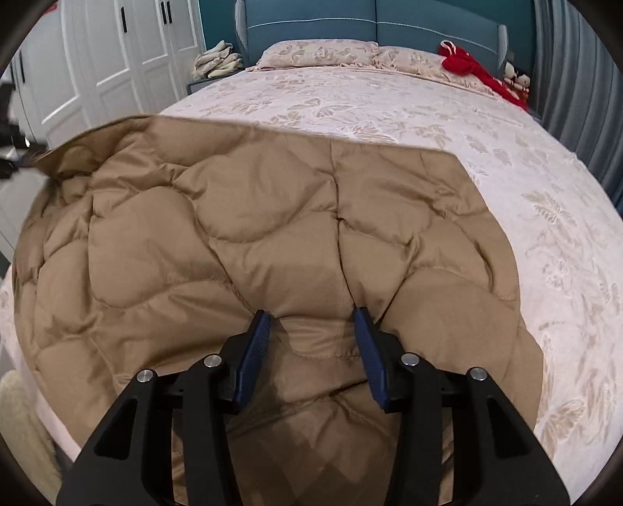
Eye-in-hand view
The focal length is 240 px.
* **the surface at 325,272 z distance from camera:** 11.9 cm.
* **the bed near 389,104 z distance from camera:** 47.7 cm.
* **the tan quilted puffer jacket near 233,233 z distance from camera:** 13.3 cm.
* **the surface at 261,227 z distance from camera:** 13.6 cm.
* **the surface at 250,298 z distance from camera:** 12.0 cm.
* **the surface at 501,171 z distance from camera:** 29.0 cm.
